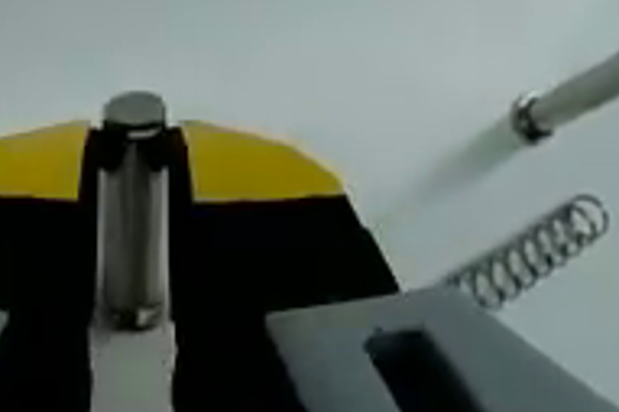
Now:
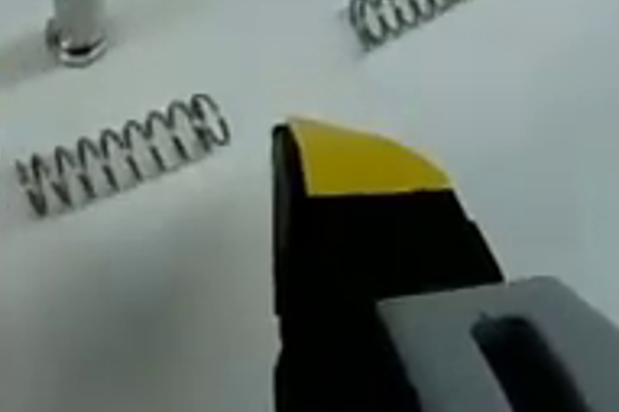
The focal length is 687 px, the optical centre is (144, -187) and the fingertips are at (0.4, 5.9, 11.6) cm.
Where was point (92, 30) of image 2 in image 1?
[144, 297]
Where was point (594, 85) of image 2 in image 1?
out of view
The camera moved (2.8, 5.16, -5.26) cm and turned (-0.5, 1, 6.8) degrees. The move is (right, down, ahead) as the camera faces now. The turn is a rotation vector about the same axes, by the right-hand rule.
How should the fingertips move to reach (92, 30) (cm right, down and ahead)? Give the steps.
Same point in image 1: (144, 297)
Lens distortion: too large to triangulate
Estimated depth ~ 16.4 cm
Right of the camera ~ -1.3 cm
Down from the camera ~ 5.4 cm
From the fingertips = (right, down, depth) - fingertips = (-1.3, 5.4, 16.4) - (0.4, 5.9, 11.6) = (-1.7, -0.5, 4.8) cm
If I closed now, would that point be between the fingertips? no
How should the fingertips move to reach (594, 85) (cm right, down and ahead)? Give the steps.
Same point in image 1: out of view, so can't triangulate
Estimated depth ~ 17.6 cm
Right of the camera ~ 14.7 cm
Down from the camera ~ 8.9 cm
From the fingertips = (right, down, depth) - fingertips = (14.7, 8.9, 17.6) - (0.4, 5.9, 11.6) = (14.3, 3.0, 6.0) cm
If I closed now, would that point be between the fingertips? no
